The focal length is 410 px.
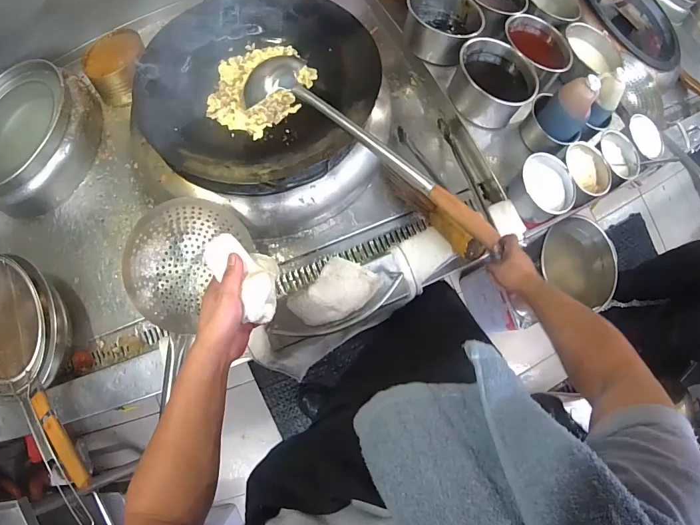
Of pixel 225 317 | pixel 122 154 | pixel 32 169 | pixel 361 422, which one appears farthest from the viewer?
pixel 122 154

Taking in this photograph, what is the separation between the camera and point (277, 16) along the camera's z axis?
2.383 feet

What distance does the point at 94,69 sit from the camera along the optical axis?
73.0 centimetres

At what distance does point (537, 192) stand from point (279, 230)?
0.497 metres

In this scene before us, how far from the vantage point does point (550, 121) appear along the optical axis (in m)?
0.736

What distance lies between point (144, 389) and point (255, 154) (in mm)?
478

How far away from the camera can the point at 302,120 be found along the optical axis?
2.383ft

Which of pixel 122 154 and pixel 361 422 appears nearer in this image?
pixel 361 422

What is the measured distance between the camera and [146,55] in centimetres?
59.7

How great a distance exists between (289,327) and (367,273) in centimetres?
16.3

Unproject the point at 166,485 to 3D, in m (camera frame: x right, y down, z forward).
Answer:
(-0.191, 0.244, 0.361)

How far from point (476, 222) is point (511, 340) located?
1123 mm

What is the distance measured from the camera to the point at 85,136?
0.737 meters

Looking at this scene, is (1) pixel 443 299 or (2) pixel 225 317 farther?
(1) pixel 443 299

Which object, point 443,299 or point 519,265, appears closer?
point 519,265

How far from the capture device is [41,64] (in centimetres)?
64.8

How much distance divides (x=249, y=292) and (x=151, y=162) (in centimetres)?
40.4

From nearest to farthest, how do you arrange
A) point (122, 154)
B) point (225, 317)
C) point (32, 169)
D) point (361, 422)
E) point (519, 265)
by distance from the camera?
point (361, 422)
point (225, 317)
point (519, 265)
point (32, 169)
point (122, 154)

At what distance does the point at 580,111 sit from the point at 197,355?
795mm

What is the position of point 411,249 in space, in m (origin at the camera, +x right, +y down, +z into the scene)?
(0.111, -0.023, 0.740)

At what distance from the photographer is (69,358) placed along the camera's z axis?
2.321 ft

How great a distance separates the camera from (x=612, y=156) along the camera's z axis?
31.61 inches

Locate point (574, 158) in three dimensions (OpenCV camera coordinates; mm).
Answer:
(478, -212, 747)
